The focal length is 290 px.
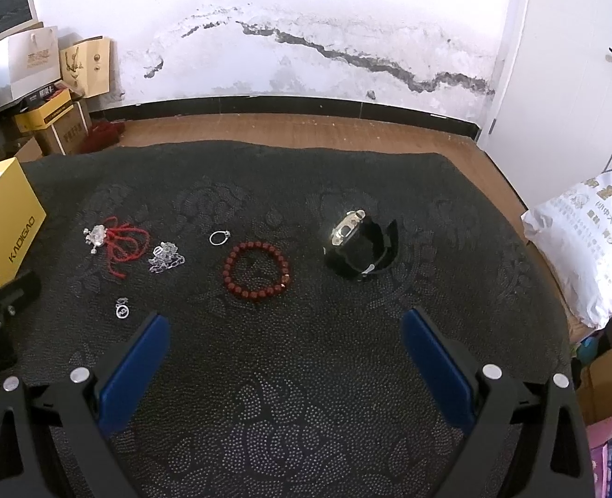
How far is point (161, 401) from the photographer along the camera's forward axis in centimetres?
18.2

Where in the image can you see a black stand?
(358,250)

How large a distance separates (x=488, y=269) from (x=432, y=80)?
4.851 feet

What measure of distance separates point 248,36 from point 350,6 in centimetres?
54.0

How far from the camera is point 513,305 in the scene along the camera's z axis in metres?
0.268

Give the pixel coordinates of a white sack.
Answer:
(597,250)

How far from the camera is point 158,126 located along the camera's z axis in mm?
1338

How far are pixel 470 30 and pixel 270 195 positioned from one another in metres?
1.631

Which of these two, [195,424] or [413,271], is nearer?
[195,424]

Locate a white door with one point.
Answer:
(588, 69)

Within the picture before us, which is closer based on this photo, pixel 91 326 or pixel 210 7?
pixel 91 326

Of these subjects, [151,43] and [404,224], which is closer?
[404,224]

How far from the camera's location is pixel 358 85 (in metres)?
1.348

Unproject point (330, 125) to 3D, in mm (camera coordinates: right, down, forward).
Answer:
(136, -654, 1419)

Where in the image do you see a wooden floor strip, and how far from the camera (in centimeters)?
[309, 129], 136.7 centimeters

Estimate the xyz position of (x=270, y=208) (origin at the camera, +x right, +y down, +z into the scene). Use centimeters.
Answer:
(-4.2, -4.7, 32.9)

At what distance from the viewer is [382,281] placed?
10.94 inches

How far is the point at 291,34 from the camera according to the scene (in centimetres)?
112.8

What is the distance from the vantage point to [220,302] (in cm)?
24.7

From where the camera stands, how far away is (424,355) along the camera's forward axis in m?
0.093

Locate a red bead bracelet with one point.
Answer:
(256, 271)

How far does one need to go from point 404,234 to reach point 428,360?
0.248 metres
